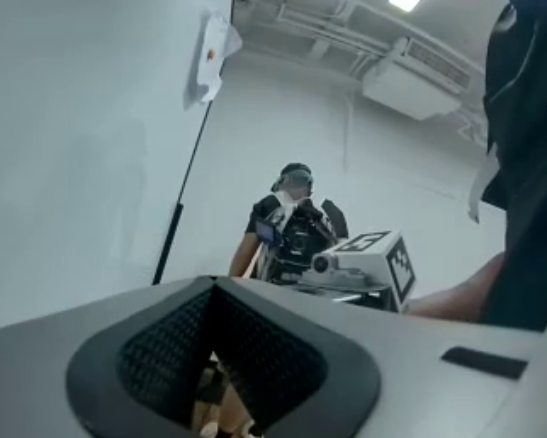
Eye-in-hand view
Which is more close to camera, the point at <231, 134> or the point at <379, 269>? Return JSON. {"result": "point at <379, 269>"}
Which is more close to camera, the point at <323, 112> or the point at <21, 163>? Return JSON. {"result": "point at <21, 163>"}
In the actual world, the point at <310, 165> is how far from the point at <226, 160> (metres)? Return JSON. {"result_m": 0.83}
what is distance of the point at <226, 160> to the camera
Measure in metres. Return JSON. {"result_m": 2.29}
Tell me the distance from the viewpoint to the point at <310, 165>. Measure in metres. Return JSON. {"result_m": 2.54}
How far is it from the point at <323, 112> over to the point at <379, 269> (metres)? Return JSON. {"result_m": 2.71}
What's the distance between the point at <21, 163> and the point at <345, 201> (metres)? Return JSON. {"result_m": 2.68}
